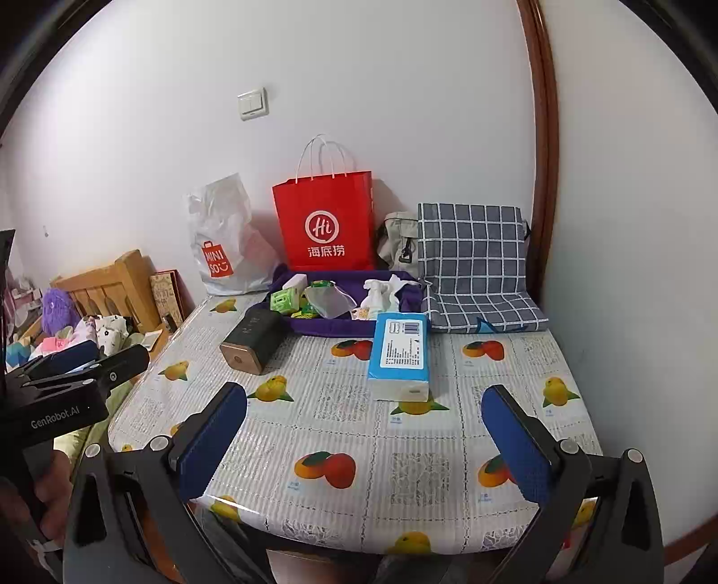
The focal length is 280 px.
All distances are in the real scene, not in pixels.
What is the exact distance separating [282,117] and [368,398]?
73.1 cm

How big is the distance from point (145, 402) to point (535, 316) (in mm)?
831

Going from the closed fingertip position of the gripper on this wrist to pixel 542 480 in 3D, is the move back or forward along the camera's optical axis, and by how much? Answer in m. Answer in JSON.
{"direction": "back", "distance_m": 0.070}

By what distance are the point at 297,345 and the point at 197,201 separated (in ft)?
1.392

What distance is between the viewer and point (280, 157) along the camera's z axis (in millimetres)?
674

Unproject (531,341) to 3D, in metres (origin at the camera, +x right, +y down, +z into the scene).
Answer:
(0.336, 0.071, 0.484)

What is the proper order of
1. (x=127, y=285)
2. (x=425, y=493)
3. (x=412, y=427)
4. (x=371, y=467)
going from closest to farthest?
1. (x=425, y=493)
2. (x=371, y=467)
3. (x=412, y=427)
4. (x=127, y=285)

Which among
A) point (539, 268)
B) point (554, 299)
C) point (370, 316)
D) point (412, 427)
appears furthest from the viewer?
point (539, 268)

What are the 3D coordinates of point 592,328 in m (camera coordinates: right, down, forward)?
(0.527, 0.052, 0.479)

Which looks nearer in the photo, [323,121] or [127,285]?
[323,121]

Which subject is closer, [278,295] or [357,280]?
[278,295]

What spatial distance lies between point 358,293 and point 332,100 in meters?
0.523

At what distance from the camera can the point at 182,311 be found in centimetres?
95.7

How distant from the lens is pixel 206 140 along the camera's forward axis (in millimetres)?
641

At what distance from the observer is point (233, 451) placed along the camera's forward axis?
0.343m

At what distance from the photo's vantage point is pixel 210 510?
0.876ft

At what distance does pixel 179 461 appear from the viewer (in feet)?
0.193

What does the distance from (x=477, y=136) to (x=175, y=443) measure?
81.0 centimetres

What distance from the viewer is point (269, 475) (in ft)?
1.027

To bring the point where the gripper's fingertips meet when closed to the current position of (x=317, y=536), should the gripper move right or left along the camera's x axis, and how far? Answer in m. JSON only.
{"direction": "left", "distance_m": 0.059}

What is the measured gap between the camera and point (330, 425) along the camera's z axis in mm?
381

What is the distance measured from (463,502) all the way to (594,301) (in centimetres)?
51.8

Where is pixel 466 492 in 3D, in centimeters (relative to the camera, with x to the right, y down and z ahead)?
(12.8, 23.5, 27.4)

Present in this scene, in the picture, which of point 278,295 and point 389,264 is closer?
point 278,295

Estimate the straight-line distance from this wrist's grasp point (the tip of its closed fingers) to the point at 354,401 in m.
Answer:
0.312

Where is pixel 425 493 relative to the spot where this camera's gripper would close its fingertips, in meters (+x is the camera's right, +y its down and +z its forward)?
(0.075, 0.198, 0.153)

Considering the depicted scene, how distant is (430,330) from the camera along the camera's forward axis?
20.68 inches
